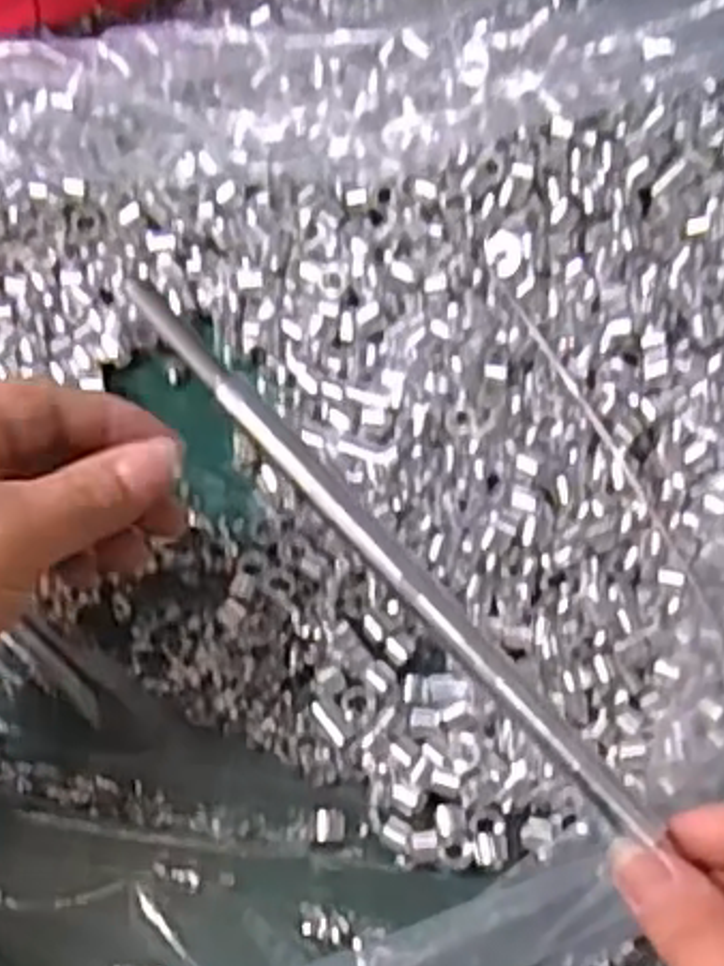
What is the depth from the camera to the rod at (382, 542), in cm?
34.1
